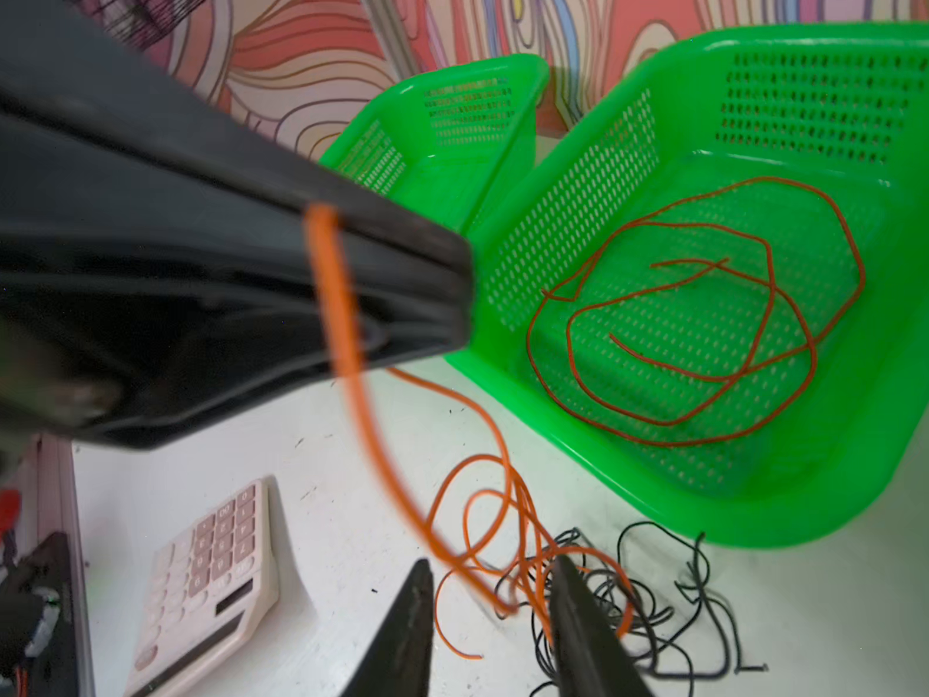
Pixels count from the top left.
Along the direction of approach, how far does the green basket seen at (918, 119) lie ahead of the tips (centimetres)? 27.5 centimetres
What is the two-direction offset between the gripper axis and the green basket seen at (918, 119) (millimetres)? 317 millimetres right and 101 millimetres up
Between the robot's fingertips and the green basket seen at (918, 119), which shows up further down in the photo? the robot's fingertips
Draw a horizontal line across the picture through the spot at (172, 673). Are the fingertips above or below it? above
